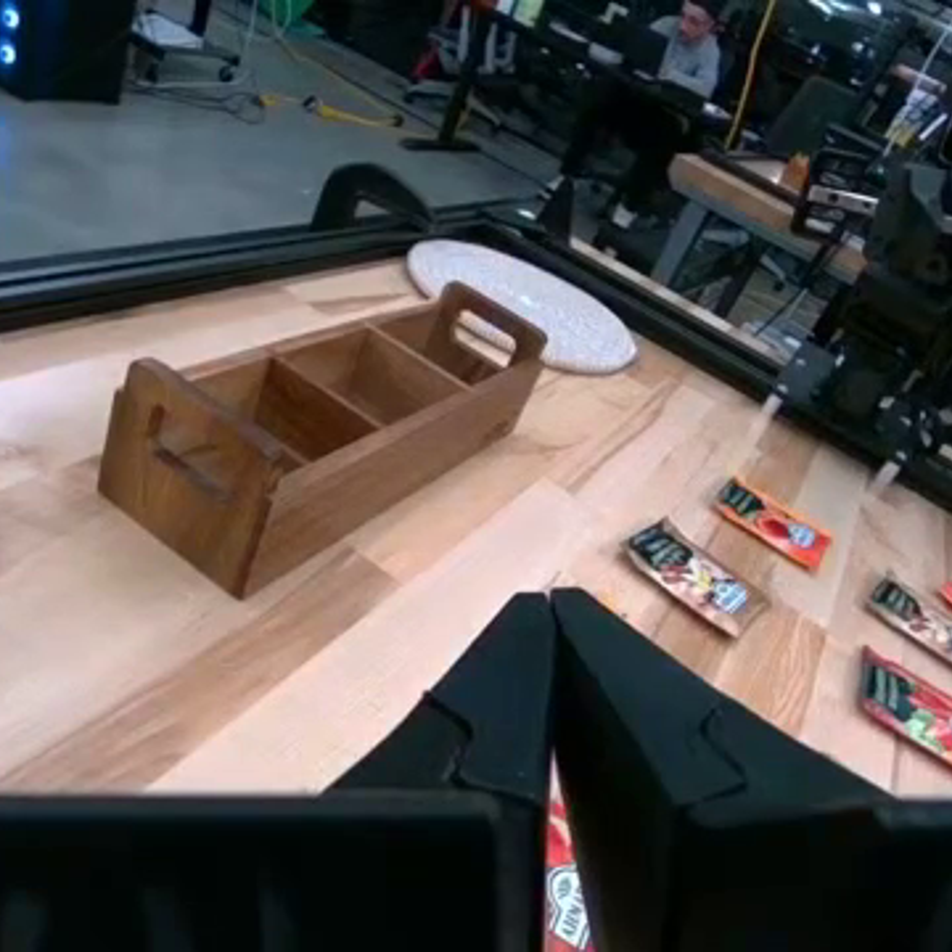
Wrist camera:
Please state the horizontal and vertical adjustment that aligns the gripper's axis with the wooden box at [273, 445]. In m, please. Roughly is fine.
left: 0.08 meters, then down: 0.03 meters

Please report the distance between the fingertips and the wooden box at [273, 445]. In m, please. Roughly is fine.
0.21 meters

